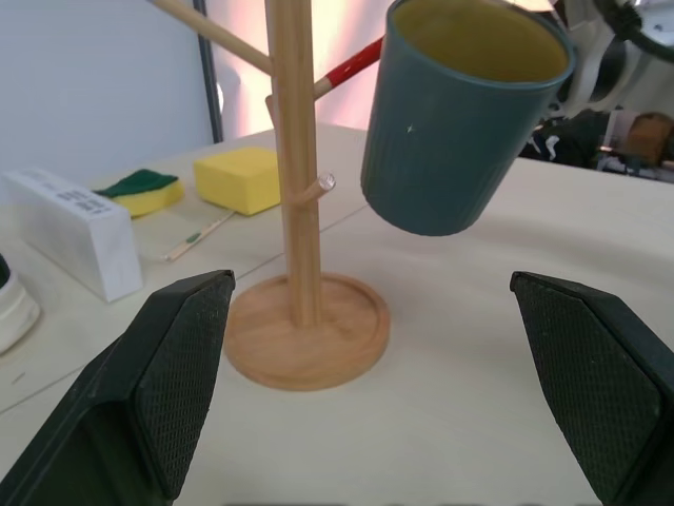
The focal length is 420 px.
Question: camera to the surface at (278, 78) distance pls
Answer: The surface at (278, 78) sits about 0.217 metres away.

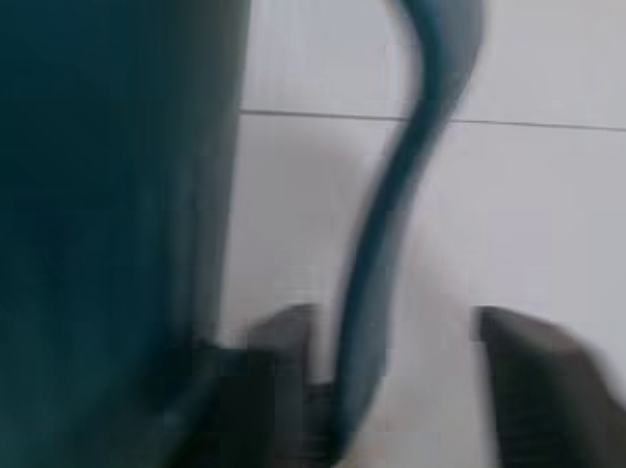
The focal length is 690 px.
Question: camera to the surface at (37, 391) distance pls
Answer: The surface at (37, 391) sits about 0.082 metres away.

